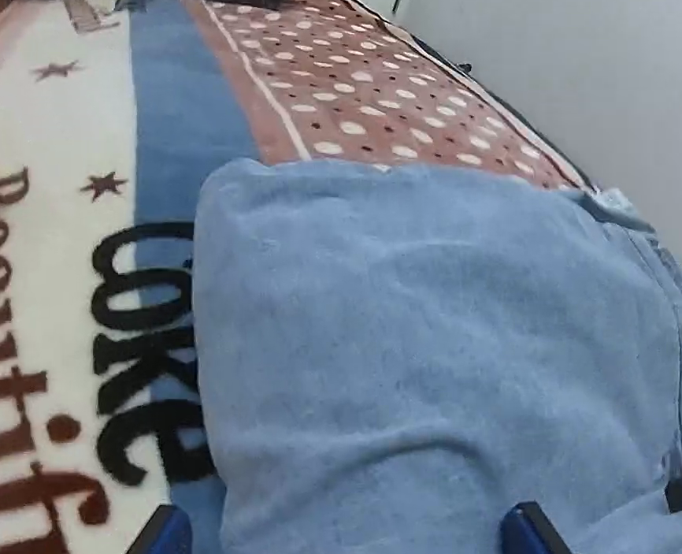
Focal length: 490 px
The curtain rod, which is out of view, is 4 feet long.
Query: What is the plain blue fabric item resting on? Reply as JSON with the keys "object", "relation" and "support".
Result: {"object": "plain blue fabric item", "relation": "on", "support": "patterned blanket"}
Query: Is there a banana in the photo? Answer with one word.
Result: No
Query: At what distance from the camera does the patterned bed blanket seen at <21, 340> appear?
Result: about 16.9 centimeters
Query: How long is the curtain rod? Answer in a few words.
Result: 4 feet long
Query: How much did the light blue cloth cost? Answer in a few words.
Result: Can't tell from the photo.
